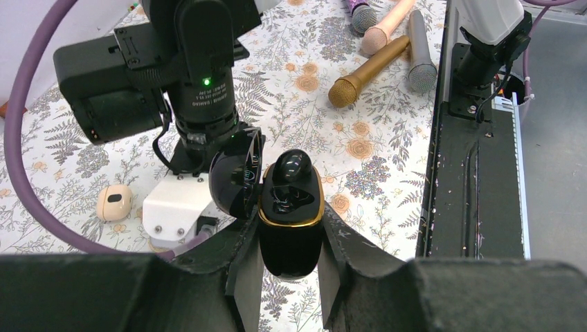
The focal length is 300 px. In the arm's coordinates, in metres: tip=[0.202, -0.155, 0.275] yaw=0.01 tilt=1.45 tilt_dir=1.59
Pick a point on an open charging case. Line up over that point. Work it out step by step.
Open charging case: pixel (291, 204)
Where the gripper would land: (290, 206)
Gap right in the image ≈ 0.002 m
Gap up in the image ≈ -0.020 m
Image right, in the arm's axes = (cos(yaw), sin(yaw)) = (cos(0.01), sin(0.01)) = (1.000, 0.010)
Image up, in the arm's axes = (-sin(yaw), cos(yaw)) = (-0.010, 1.000)
Move = gap right × image right + gap up × image up = 0.002 × (1.000, 0.010) + (-0.020) × (-0.010, 1.000) = (0.002, -0.020) m
New position = tip + move = (0.202, -0.155) + (0.002, -0.020) = (0.204, -0.175) m
Length of the move = √(0.002² + (-0.020)²) = 0.02010 m
Lined up already (within 0.02 m)? 0.02010 ≥ 0.02, so no
